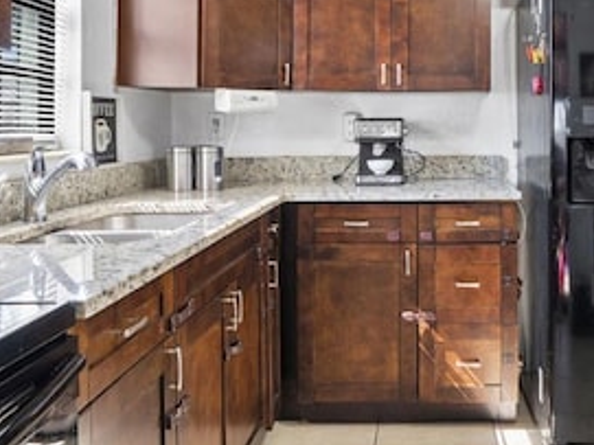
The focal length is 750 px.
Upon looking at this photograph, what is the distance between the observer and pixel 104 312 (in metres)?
1.49

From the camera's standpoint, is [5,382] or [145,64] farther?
[145,64]

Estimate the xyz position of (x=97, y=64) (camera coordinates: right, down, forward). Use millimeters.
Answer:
(-773, -631, 3096)

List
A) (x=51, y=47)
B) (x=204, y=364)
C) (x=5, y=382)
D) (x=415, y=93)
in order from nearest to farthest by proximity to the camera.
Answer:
(x=5, y=382), (x=204, y=364), (x=51, y=47), (x=415, y=93)

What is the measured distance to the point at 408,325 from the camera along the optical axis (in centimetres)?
308

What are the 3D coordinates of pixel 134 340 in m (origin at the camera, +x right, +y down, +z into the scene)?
(-0.32, 0.23, 1.64)

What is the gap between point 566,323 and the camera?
2654 mm

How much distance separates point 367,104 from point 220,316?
1.74 meters

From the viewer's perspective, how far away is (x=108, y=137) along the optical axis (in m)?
3.14

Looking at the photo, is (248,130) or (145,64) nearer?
(145,64)

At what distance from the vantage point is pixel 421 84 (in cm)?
333

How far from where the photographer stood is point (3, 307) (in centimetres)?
129

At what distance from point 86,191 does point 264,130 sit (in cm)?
109

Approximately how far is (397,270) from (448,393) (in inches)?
21.1

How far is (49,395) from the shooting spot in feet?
3.98

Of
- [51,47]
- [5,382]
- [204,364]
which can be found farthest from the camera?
[51,47]

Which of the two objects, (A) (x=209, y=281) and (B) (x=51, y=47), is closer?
(A) (x=209, y=281)

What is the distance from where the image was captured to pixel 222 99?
3.21 m

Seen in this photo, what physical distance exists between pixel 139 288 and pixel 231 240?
77 centimetres

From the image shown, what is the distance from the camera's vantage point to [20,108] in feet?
8.85

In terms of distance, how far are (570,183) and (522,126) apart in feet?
2.55

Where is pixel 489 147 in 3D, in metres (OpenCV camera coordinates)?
(0.95, -0.37, 3.62)

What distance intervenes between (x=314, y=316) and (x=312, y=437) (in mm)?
459
